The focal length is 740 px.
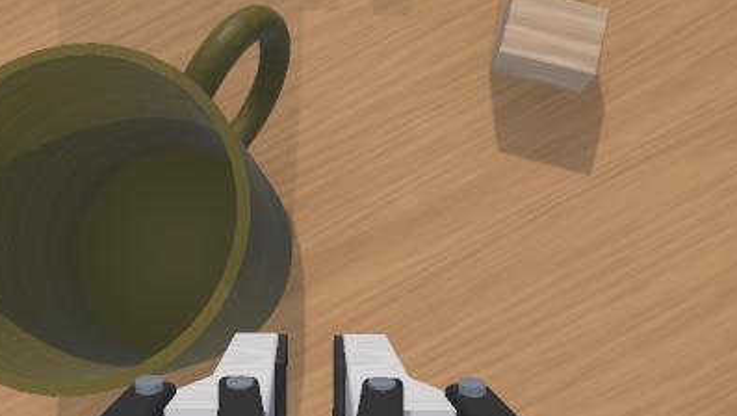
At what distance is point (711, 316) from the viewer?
269 mm

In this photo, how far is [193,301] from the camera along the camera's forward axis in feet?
0.862

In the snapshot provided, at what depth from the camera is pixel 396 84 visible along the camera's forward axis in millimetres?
279

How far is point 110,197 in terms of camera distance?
0.268 meters

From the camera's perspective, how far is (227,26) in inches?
7.34

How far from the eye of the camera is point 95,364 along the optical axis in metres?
0.202

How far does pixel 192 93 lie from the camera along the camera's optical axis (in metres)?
0.169

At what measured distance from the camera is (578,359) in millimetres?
266

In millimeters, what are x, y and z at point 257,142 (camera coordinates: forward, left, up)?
(275, 42, 25)
